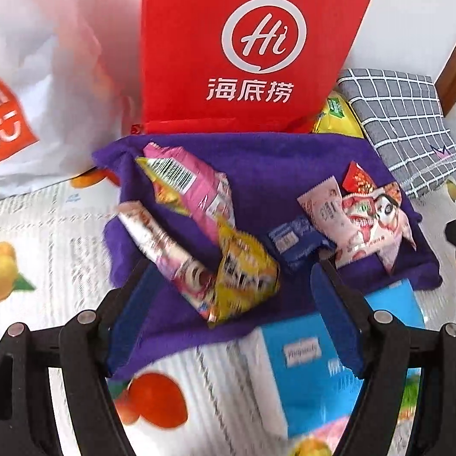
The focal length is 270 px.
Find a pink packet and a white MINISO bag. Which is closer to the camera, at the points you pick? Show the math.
Pink packet: pixel (204, 190), depth ≈ 21.0 cm
White MINISO bag: pixel (29, 91), depth ≈ 14.9 cm
Compare the depths: 14.9 < 21.0
Closer to the camera: white MINISO bag
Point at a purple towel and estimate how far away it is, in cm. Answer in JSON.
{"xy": [268, 169], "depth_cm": 32.0}
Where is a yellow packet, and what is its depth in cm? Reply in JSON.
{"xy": [247, 280], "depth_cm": 17.0}
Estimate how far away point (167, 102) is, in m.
0.252
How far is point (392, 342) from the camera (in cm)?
5.9
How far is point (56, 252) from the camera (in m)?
0.208
